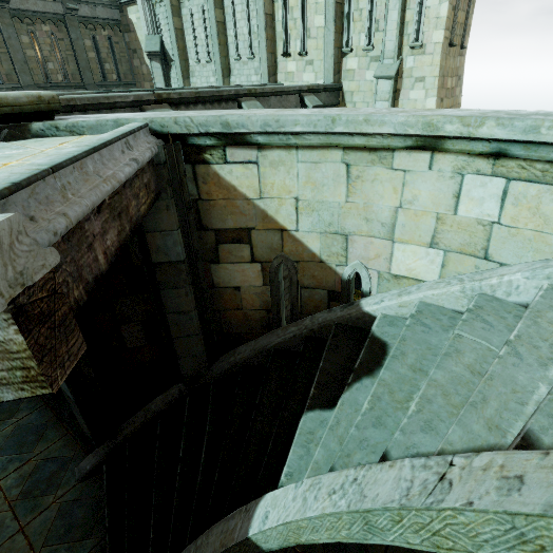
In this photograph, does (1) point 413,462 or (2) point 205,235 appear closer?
(1) point 413,462

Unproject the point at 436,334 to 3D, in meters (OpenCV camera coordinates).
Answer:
(1.41, 0.50, 2.90)

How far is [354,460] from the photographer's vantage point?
2006mm

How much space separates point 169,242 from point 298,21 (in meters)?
15.1

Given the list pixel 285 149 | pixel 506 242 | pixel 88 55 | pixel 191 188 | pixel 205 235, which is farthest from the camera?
pixel 88 55

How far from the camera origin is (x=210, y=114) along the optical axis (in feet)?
11.6

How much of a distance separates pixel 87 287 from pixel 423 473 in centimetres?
182

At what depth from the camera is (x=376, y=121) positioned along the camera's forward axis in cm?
303

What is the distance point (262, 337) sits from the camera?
4.72m

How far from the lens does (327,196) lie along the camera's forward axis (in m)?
3.72

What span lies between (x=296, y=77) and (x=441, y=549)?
17572 millimetres

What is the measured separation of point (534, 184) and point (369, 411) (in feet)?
7.54

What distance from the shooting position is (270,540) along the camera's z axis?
2.13 m

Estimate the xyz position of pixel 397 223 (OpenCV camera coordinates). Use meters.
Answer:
(1.30, -0.58, 3.53)

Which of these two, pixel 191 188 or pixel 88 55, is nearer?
pixel 191 188

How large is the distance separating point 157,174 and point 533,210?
3489 mm

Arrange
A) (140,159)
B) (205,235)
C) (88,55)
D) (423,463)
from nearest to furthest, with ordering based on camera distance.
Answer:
(423,463) → (140,159) → (205,235) → (88,55)

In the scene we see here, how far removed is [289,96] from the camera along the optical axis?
1202 centimetres

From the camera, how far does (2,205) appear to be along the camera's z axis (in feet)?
4.57

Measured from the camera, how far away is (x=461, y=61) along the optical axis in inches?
524

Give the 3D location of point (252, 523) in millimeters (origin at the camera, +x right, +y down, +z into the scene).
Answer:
(-146, 1603, 2289)

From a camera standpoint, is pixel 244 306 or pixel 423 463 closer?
pixel 423 463

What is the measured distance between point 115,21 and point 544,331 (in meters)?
27.3
